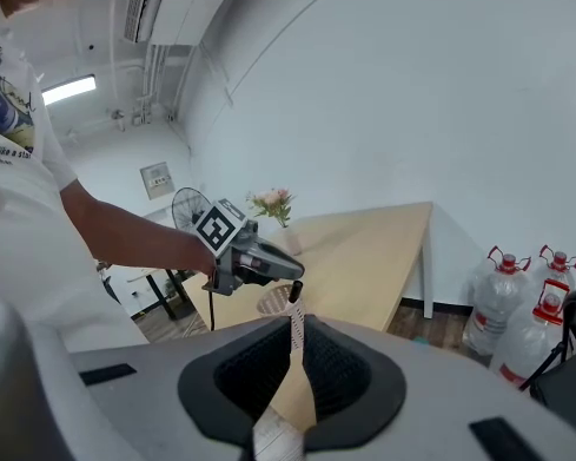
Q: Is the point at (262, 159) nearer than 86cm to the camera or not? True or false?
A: False
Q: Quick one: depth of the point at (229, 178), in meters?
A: The point at (229, 178) sits about 2.100m away.
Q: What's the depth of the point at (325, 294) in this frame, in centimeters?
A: I'd estimate 42.5cm.
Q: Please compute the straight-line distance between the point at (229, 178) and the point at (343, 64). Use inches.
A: It comes to 68.0in.
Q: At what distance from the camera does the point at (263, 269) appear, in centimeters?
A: That's 28.2cm.
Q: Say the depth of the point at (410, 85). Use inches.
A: The point at (410, 85) sits about 22.9in away.
